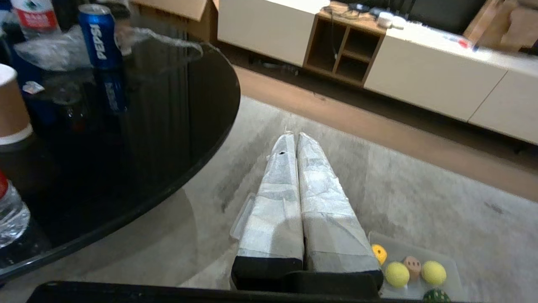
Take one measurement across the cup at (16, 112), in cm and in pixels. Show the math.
True size ≈ 10.2 cm
Endpoints: (16, 72), (16, 142)
Apparent size = 142 - 72 = 70 px
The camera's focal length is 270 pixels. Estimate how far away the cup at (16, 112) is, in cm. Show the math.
Depth = focal length · true size / apparent size = 270 · 10.2 / 70 = 39.3 cm
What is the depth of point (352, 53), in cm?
146.0
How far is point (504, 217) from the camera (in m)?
1.099
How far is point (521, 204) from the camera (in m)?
1.184
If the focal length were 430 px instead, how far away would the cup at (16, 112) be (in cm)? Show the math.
Depth = focal length · true size / apparent size = 430 · 10.2 / 70 = 62.7 cm
